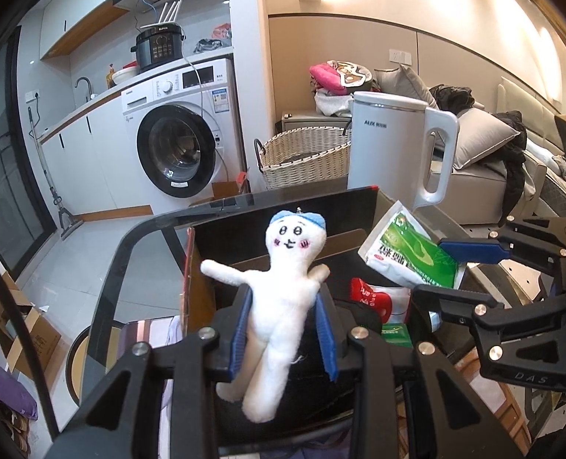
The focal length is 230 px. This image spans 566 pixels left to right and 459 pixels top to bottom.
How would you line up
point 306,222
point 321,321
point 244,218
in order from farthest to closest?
point 244,218
point 306,222
point 321,321

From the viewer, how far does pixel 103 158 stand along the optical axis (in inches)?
43.03

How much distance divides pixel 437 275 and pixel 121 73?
1512 millimetres

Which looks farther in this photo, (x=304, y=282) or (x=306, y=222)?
(x=306, y=222)

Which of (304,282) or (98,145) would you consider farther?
(98,145)

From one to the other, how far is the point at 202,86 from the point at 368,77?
89.5 cm

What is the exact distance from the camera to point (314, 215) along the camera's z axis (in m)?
0.141

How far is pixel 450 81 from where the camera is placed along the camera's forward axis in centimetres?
108.5

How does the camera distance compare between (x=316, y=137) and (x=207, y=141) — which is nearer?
(x=207, y=141)

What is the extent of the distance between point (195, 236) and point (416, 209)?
37.5 centimetres

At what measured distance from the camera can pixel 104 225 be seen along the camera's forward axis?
54.35 inches

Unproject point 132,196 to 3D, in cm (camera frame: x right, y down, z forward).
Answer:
(-101.6, -22.7, 127.5)

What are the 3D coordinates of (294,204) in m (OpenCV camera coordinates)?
(0.013, -0.029, 0.256)

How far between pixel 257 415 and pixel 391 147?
35.7cm

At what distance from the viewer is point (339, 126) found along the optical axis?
109.1cm

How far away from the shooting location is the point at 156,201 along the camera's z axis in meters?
1.187

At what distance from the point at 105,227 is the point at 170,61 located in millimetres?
1270

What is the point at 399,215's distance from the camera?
16.1 centimetres

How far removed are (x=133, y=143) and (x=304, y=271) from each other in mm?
1252

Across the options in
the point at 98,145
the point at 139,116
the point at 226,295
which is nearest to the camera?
the point at 226,295

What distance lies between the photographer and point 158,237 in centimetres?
45.2

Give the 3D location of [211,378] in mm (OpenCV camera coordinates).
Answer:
(-25, 52, 63)

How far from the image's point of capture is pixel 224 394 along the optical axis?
8.4 centimetres
